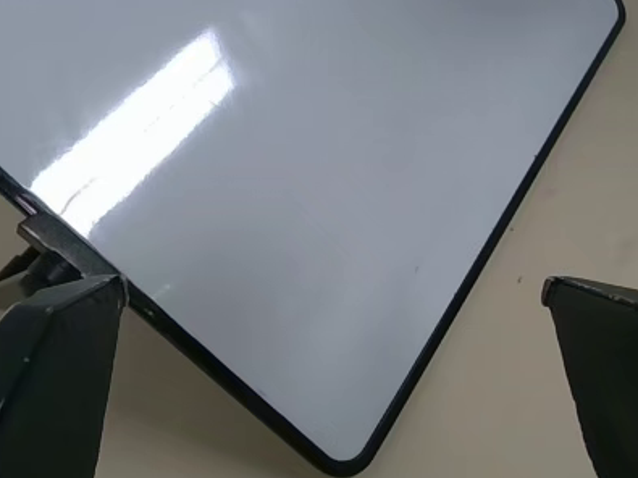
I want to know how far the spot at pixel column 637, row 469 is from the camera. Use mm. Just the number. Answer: 80
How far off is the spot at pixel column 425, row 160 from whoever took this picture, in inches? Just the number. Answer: 9.7
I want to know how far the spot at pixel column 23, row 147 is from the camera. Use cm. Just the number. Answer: 17.3
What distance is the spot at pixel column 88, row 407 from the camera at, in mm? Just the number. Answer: 83
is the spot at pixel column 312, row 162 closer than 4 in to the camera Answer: no
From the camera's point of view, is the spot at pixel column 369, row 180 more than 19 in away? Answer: no
